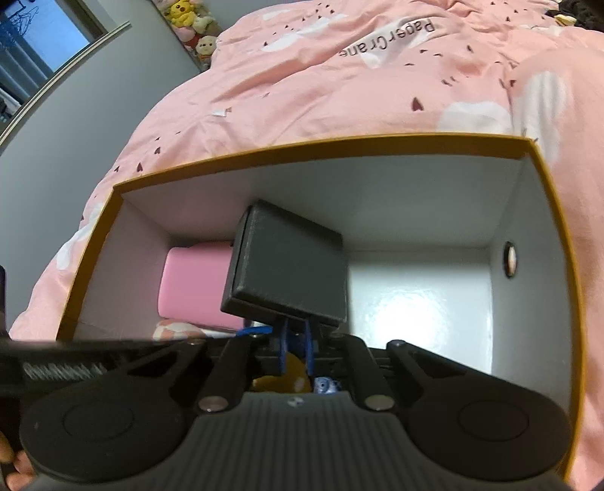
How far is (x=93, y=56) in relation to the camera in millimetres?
852

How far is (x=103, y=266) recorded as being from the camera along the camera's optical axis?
192mm

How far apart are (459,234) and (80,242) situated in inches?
14.77

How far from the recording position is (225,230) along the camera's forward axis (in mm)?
228

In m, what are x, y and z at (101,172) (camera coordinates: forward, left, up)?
(1.067, 0.931, 0.380)

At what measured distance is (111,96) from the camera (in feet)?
3.359

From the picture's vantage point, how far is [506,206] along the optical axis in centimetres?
13.2

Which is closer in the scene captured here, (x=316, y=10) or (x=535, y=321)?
(x=535, y=321)

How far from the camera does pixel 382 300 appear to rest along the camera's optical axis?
0.199m

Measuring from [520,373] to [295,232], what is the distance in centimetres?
16.2

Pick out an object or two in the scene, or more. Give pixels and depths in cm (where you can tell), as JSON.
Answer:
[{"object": "pink case", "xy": [196, 283], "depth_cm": 23.5}, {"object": "orange-rimmed carton", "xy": [544, 234]}, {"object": "dark grey box", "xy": [287, 272], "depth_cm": 16.2}]

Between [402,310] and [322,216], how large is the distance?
0.088 metres

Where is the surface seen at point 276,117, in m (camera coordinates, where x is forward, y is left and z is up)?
(0.291, 0.024, 0.151)

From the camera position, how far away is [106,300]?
19.2 centimetres

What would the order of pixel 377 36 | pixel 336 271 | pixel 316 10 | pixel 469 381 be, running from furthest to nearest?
pixel 316 10 → pixel 377 36 → pixel 336 271 → pixel 469 381

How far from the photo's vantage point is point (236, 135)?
11.42 inches

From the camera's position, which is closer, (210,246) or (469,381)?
(469,381)

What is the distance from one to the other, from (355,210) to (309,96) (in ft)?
0.698
